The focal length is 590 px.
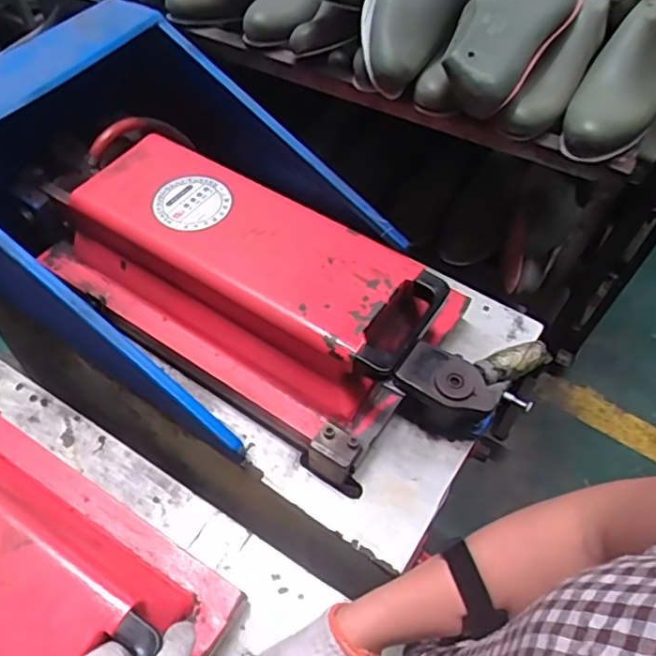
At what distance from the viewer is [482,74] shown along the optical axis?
671 millimetres

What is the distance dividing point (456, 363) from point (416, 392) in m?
0.060

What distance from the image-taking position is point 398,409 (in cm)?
70.5

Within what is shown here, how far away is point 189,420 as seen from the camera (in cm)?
66.2

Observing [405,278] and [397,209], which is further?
[397,209]

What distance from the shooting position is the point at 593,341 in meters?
1.875

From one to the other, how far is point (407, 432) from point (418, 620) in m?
0.265

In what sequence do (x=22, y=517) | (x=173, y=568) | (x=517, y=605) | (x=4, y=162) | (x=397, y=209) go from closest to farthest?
1. (x=517, y=605)
2. (x=22, y=517)
3. (x=173, y=568)
4. (x=4, y=162)
5. (x=397, y=209)

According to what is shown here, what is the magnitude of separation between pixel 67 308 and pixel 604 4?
2.492 ft

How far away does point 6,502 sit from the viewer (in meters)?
0.513

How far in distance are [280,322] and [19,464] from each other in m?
0.318

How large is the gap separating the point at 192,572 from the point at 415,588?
0.218 meters

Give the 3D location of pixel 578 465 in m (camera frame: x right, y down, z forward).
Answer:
(0.709, 0.389, 1.700)

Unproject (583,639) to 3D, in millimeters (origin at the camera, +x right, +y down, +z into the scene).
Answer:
(129, 158, 302)

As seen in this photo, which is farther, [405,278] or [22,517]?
[405,278]

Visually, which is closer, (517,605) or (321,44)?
(517,605)

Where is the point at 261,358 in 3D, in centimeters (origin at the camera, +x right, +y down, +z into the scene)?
(-7.8, 3.6, 68.5)

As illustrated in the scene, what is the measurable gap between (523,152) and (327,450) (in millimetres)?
443

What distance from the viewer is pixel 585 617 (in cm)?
31.2

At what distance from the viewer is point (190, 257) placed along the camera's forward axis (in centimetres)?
68.2

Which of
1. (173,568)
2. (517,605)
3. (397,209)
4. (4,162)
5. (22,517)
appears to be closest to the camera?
(517,605)

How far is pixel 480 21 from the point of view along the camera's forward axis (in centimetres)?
67.6

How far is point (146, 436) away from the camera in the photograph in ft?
2.716
